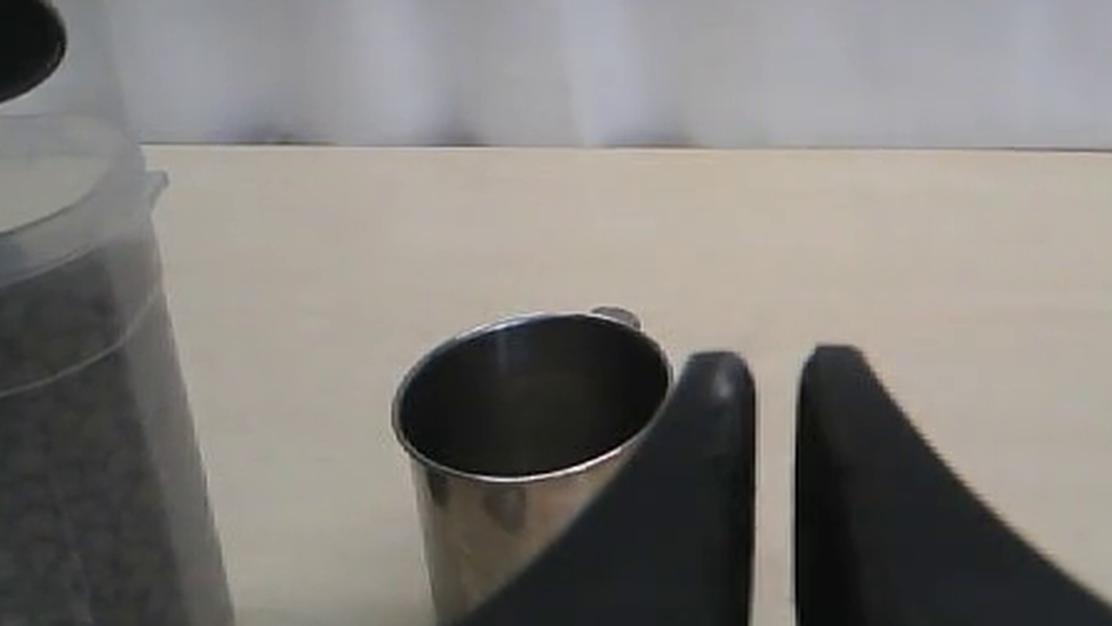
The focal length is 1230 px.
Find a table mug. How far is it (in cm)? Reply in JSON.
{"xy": [527, 407], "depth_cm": 41.2}
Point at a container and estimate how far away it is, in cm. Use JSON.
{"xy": [83, 604], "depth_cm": 33.6}
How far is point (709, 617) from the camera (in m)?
0.070
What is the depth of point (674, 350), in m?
0.558
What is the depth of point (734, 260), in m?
0.634
